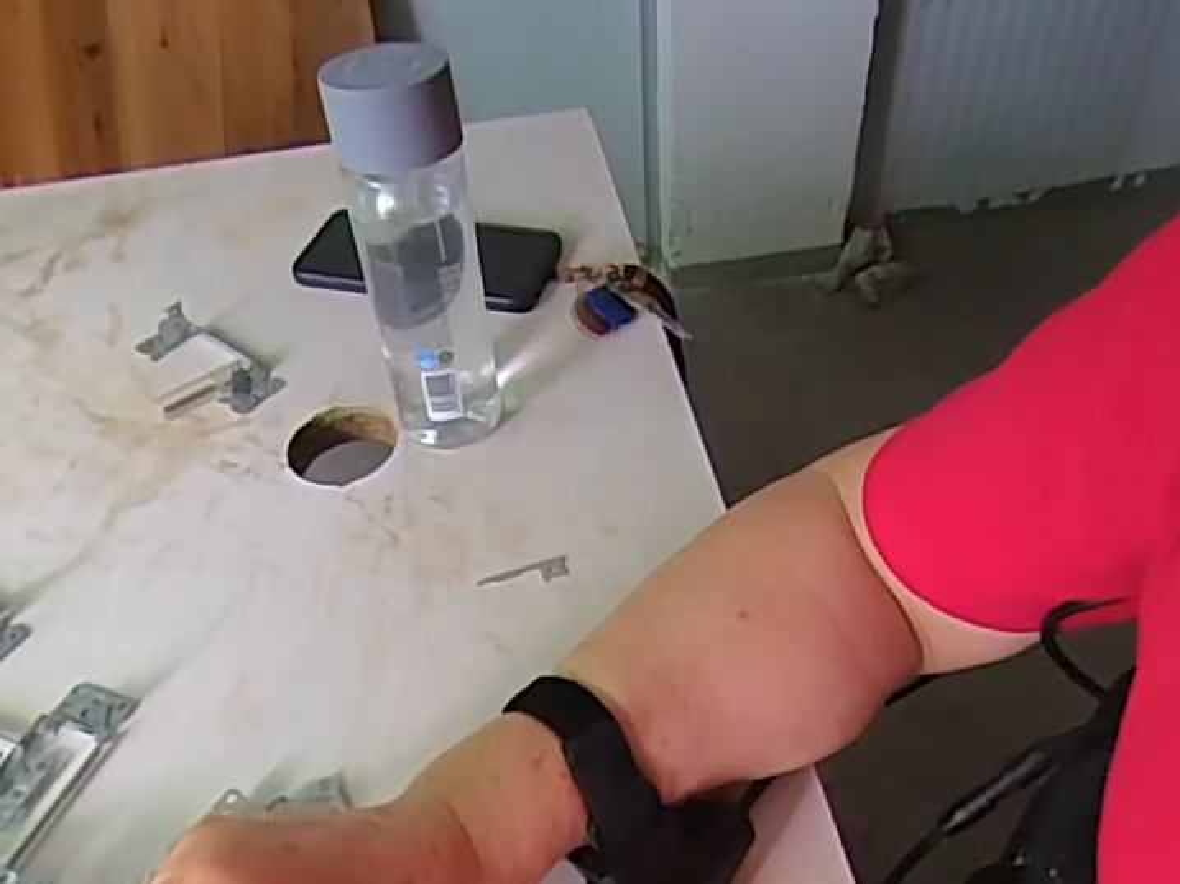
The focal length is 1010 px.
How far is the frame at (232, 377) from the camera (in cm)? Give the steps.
Endpoints: (144, 339), (249, 412)
True size ≈ 7.6 cm
Size in pixels = √((249 − 144)² + (412 − 339)²) = 128 px
Distance from the camera = focal length × true size / size in pixels = 1010 × 7.6 / 128 = 60.0 cm
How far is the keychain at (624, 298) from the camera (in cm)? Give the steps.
Endpoints: (560, 270), (691, 339)
True size ≈ 9.1 cm
Size in pixels = √((691 − 560)² + (339 − 270)²) = 148 px
Distance from the camera = focal length × true size / size in pixels = 1010 × 9.1 / 148 = 62.1 cm
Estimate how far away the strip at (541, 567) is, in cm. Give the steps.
Endpoints: (476, 585), (567, 558)
True size ≈ 4.6 cm
Size in pixels = √((567 − 476)² + (585 − 558)²) = 95 px
Distance from the camera = focal length × true size / size in pixels = 1010 × 4.6 / 95 = 48.9 cm
